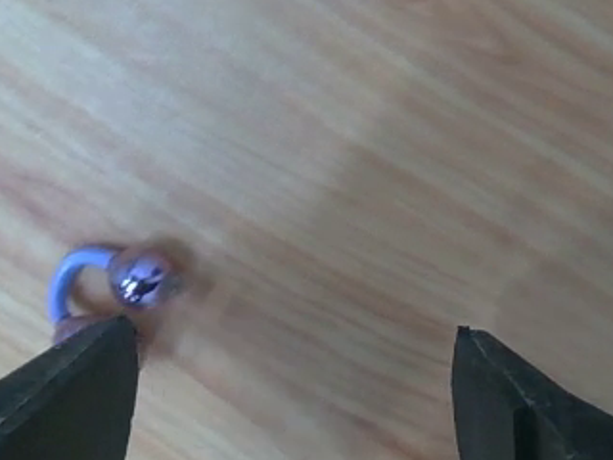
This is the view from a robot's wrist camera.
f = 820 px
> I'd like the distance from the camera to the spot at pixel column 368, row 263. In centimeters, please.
15.9 centimeters
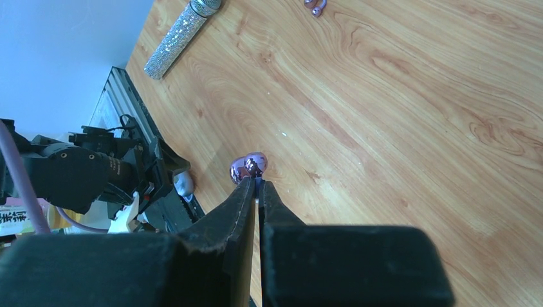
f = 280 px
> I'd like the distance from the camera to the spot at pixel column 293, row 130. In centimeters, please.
38.3 centimeters
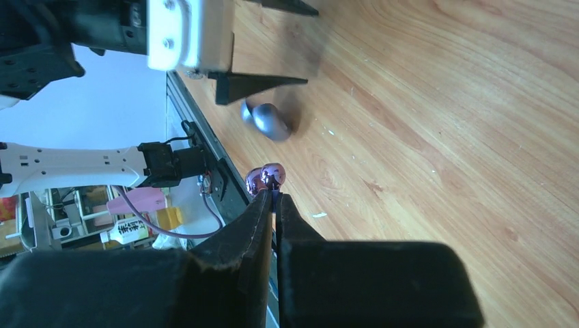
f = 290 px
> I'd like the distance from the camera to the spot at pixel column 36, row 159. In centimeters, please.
40.7 centimeters
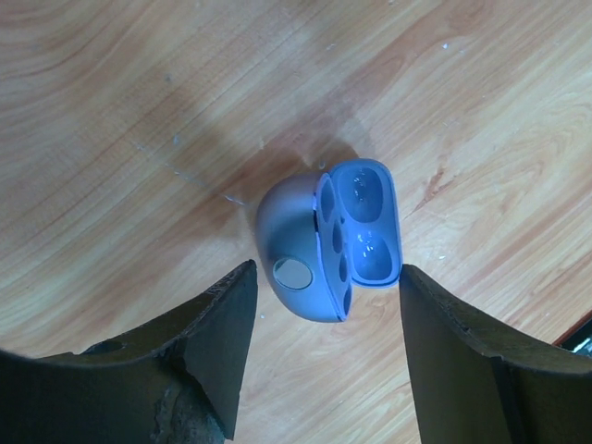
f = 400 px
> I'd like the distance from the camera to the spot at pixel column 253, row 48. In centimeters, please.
13.6 centimeters
